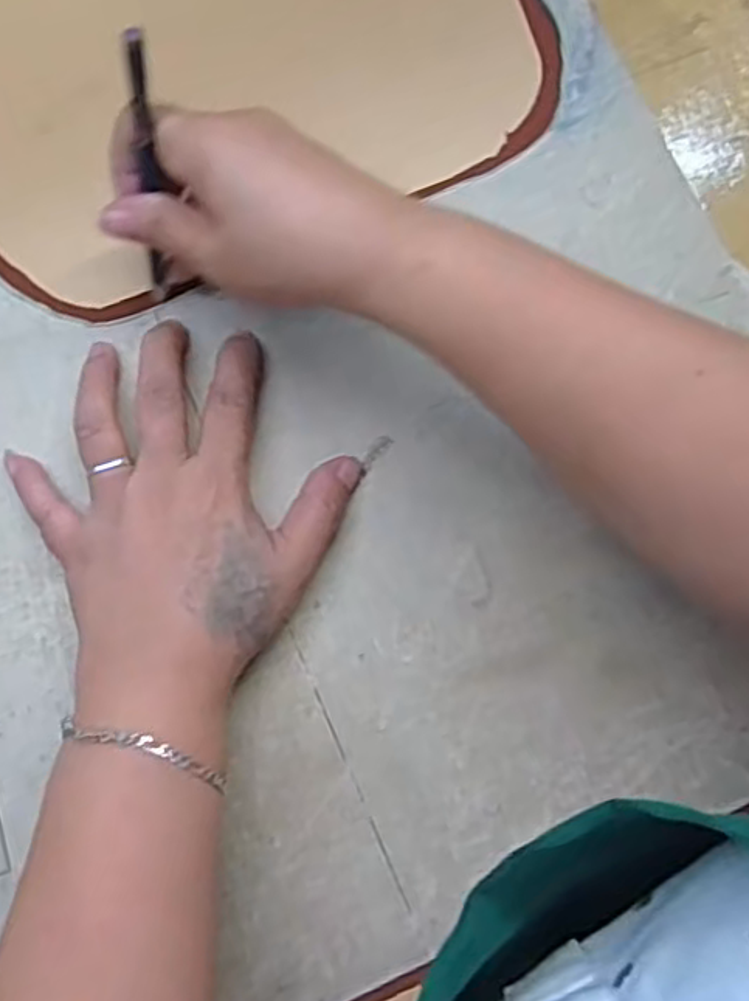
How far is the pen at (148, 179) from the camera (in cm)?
32.5
